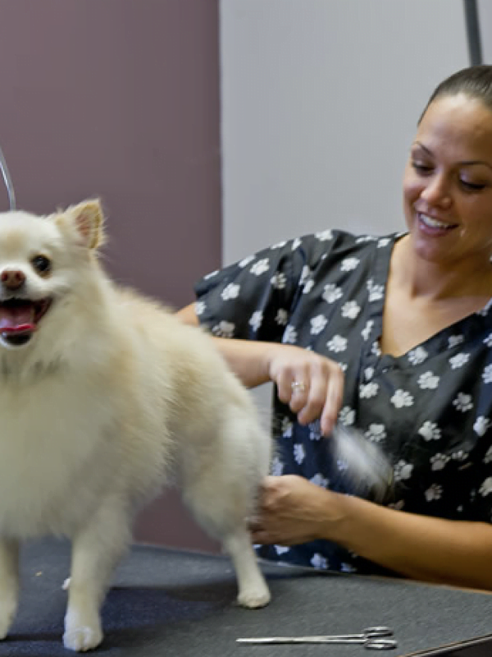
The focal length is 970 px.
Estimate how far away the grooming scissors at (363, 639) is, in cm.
98.0
